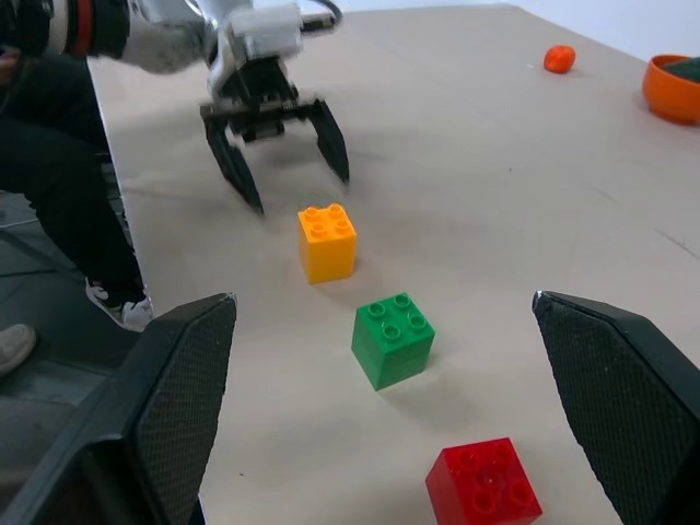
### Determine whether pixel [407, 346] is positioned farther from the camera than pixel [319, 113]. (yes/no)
no

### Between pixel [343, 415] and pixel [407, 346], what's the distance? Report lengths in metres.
0.047

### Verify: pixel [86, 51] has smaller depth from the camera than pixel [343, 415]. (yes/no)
no

